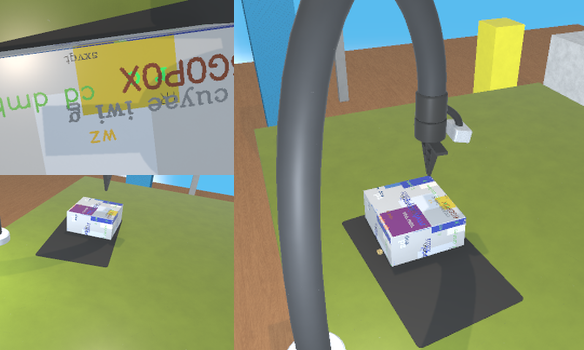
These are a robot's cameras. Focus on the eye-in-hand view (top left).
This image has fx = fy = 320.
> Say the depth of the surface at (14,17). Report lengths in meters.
0.201 m.
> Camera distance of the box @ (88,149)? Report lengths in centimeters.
14.3 cm.
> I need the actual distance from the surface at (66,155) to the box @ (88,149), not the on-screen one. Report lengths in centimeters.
1.0 cm.
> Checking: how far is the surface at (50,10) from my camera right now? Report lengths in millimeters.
201 mm.
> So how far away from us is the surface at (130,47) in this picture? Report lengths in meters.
0.136 m.
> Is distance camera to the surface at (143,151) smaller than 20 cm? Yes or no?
Yes.
